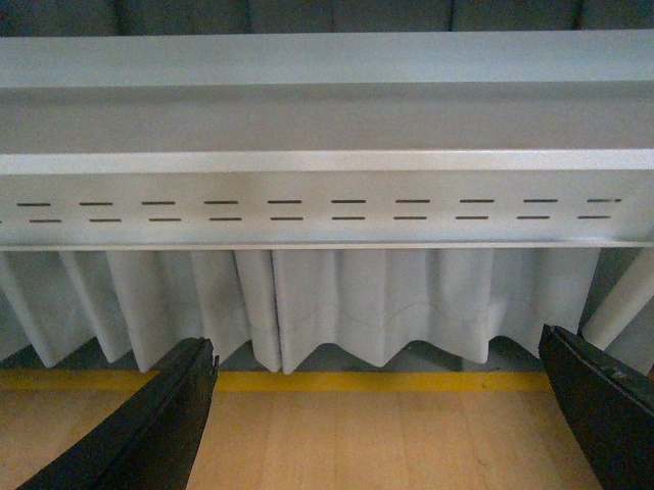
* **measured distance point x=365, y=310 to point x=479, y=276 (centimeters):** 21.1
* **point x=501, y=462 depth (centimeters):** 68.3
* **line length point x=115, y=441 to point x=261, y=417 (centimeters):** 76.7
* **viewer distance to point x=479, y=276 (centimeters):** 71.4
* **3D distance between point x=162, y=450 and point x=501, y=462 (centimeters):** 76.2
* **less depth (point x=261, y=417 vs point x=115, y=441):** point x=115, y=441
